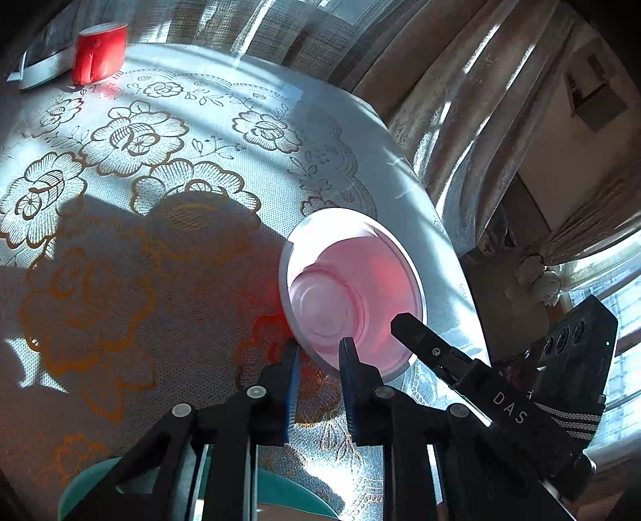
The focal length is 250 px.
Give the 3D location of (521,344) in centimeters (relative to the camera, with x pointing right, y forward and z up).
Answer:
(150.3, 131.0, -47.4)

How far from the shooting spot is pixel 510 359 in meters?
1.366

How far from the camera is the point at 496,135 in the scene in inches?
25.01

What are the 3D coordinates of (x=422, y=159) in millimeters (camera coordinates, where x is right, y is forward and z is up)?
(332, 665, 385)

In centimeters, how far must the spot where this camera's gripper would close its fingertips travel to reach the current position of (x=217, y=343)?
6.4

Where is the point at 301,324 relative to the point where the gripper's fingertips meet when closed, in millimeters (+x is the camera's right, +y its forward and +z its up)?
(-12, 47, 3)

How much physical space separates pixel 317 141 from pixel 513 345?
1935mm

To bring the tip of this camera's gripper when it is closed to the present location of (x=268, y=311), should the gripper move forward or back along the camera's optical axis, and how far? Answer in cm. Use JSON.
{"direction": "forward", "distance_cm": 3.9}

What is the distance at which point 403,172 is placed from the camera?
0.413 m

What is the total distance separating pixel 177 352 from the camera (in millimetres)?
127

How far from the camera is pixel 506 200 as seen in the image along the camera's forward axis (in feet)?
4.655

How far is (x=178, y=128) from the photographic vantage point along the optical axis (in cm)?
19.0

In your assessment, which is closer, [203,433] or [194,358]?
[203,433]

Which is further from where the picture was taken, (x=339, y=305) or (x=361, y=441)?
(x=339, y=305)

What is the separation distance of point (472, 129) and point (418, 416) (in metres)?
0.842

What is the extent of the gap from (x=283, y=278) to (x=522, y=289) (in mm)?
1945

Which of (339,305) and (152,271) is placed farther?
(339,305)

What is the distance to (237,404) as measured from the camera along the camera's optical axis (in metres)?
0.070

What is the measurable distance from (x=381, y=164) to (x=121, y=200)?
0.373 m

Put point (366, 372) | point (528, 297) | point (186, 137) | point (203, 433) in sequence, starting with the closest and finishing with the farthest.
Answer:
point (203, 433) → point (366, 372) → point (186, 137) → point (528, 297)

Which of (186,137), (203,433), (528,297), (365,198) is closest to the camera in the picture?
(203,433)

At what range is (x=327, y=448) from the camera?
0.478 feet

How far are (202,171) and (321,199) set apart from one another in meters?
0.125

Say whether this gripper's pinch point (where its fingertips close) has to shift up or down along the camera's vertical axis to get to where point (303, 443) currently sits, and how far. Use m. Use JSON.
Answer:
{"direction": "down", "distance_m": 0.075}

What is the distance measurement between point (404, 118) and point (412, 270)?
713 mm

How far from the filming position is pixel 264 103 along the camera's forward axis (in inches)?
11.27

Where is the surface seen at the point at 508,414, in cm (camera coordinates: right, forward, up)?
(8.0, 6.8, -5.6)
